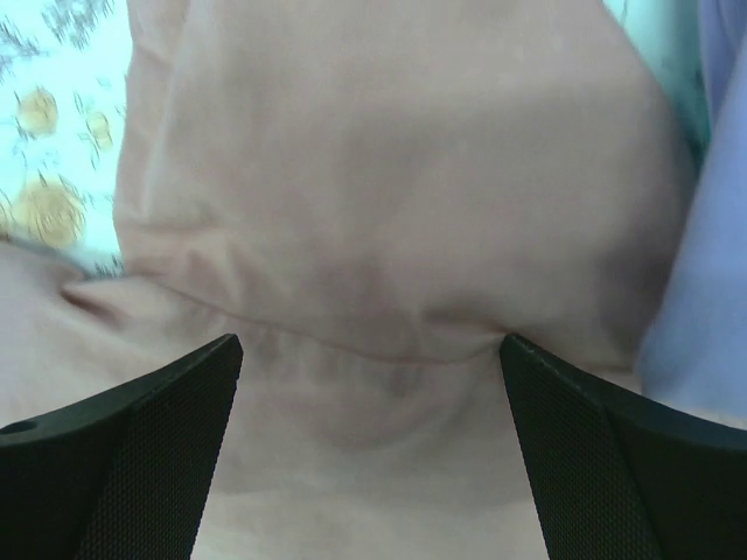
### how far away is the pink cloth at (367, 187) from the camera in this shot
Use centimeters.
~15.5 centimetres

### how far is the pink cloth off the gripper centerline, left or right, in centimeters?
left 0.1 centimetres

